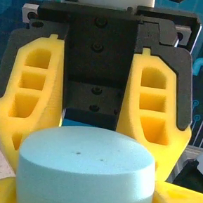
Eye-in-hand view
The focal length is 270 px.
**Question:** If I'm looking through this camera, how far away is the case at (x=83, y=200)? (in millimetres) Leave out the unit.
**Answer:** 65

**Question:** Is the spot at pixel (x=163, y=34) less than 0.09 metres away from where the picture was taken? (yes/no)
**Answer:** No.

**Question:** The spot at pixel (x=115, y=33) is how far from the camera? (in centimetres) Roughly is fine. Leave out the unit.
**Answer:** 14

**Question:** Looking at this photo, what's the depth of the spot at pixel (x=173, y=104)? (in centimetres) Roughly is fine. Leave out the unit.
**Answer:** 11

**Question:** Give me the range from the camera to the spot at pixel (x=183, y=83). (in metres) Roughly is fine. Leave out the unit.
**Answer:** 0.12

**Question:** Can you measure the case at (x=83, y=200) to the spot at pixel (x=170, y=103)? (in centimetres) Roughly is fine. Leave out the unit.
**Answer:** 6

